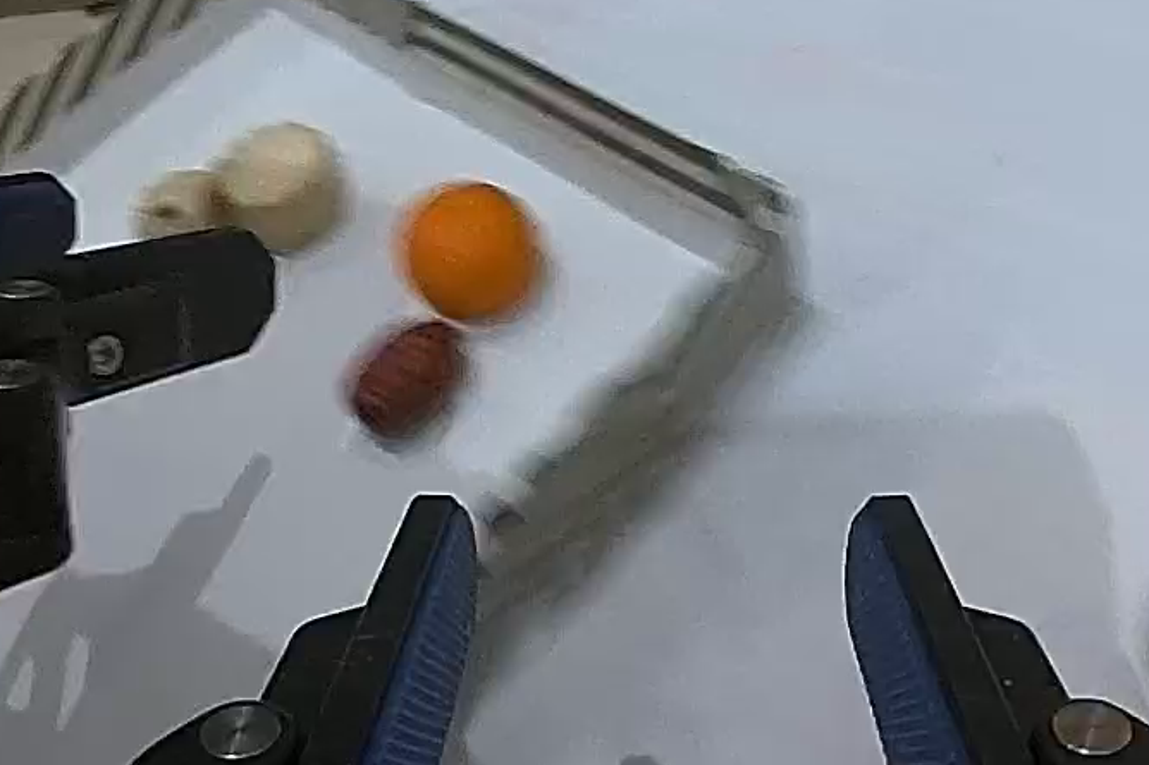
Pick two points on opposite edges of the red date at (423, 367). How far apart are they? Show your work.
True span ≈ 2.9 cm
Edges: (356, 422), (461, 338)
Apparent span = sqrt((461 - 356)^2 + (422 - 338)^2) = 134 px
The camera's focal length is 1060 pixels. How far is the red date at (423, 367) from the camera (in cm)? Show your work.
Depth = focal length * true span / apparent span = 1060 * 2.9 / 134 = 22.9 cm
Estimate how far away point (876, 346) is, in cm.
22.3
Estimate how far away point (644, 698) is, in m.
0.185
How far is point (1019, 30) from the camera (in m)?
0.276
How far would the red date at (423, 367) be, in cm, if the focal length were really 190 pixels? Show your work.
Depth = focal length * true span / apparent span = 190 * 2.9 / 134 = 4.1 cm
